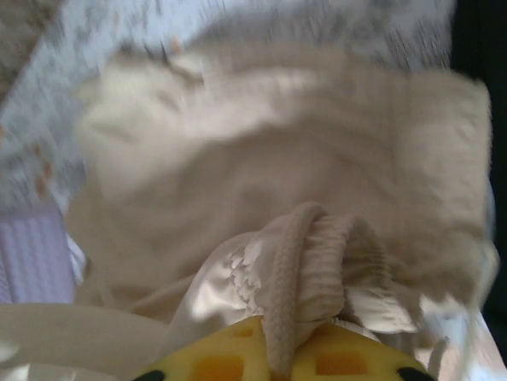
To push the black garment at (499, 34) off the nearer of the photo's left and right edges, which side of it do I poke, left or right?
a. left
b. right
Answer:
a
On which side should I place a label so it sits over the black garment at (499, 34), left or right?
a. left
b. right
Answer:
b
